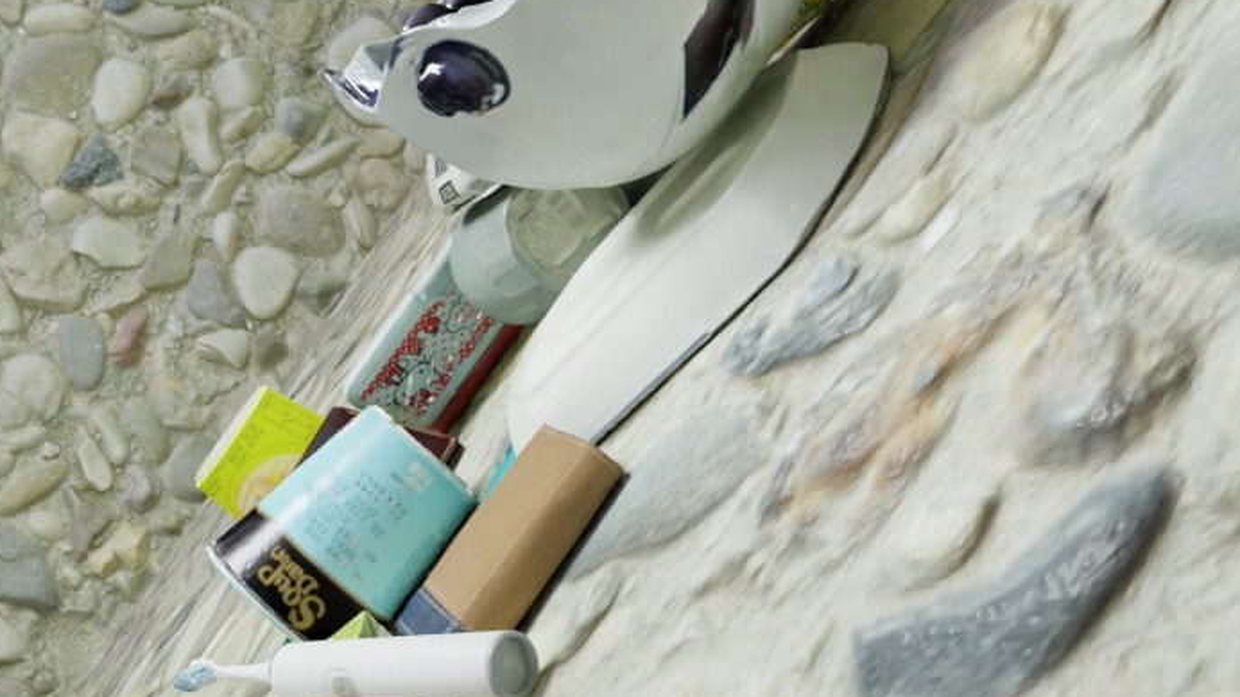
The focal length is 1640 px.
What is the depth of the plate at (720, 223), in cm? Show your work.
Opposite edges: (887, 53), (510, 441)
True size ≈ 25.0 cm
Apparent size = √((887 - 510)² + (441 - 53)²) = 541 px
Depth = focal length × true size / apparent size = 1640 × 25.0 / 541 = 75.8 cm
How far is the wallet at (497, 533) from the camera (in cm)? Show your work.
Opposite edges: (582, 439), (442, 633)
True size ≈ 10.2 cm
Apparent size = √((582 - 442)² + (633 - 439)²) = 239 px
Depth = focal length × true size / apparent size = 1640 × 10.2 / 239 = 70.0 cm
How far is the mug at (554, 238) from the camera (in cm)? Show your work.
Opposite edges: (663, 169), (531, 324)
True size ≈ 12.0 cm
Apparent size = √((663 - 531)² + (324 - 169)²) = 204 px
Depth = focal length × true size / apparent size = 1640 × 12.0 / 204 = 96.5 cm
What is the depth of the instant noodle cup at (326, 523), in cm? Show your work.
Opposite edges: (265, 615), (432, 450)
True size ≈ 12.7 cm
Apparent size = √((432 - 265)² + (615 - 450)²) = 235 px
Depth = focal length × true size / apparent size = 1640 × 12.7 / 235 = 88.6 cm
